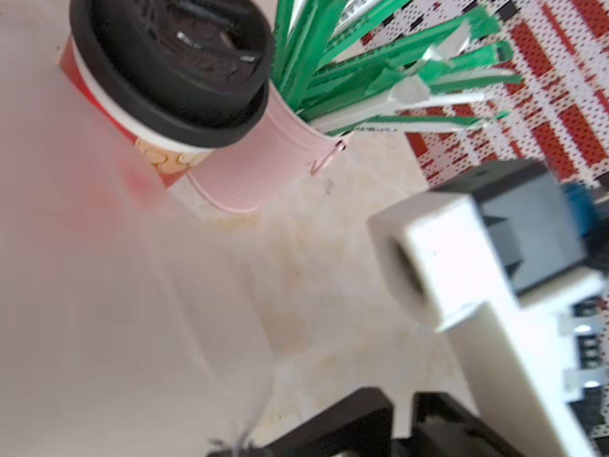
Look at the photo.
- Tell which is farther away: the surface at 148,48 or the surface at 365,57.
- The surface at 365,57
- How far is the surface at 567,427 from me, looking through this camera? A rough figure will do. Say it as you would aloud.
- Fourteen centimetres
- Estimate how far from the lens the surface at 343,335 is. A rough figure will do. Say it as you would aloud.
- Forty-five centimetres
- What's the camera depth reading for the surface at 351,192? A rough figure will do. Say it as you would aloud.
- Fifty-four centimetres
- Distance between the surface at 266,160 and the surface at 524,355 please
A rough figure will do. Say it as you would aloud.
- Twenty-five centimetres
